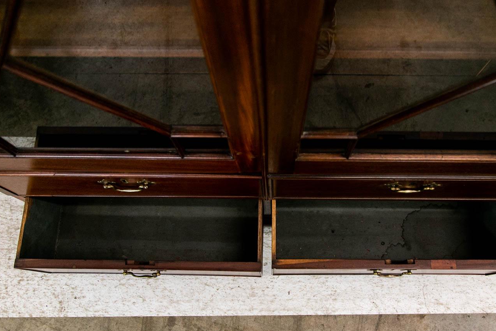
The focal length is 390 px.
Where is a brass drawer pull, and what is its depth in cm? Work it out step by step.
Pixel: (126, 188)
Endpoints: (98, 183), (153, 183)
Size in the image = 153 - 98 = 55 px
Real size ≈ 10.1 cm
Depth = focal length * real size / size in the image = 390 * 10.1 / 55 = 71.6 cm
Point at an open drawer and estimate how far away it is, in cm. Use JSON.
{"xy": [392, 237], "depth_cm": 90.9}
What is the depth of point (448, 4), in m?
0.42
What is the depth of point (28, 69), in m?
0.46
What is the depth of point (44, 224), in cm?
87.4
